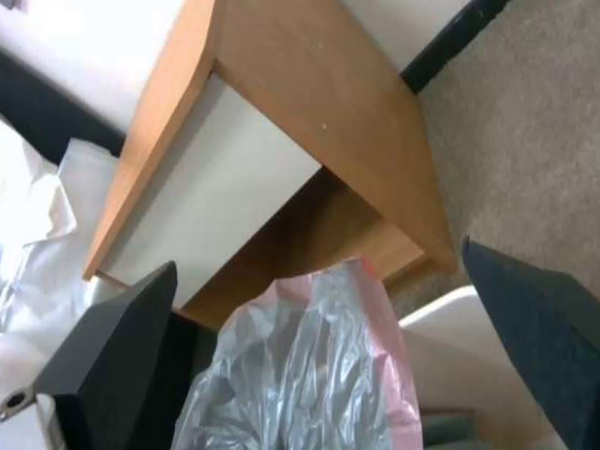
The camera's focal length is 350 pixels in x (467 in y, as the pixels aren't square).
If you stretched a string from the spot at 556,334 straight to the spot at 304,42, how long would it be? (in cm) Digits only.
43.4

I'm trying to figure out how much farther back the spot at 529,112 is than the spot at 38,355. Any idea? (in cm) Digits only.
7.5

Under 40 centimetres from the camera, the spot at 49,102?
no

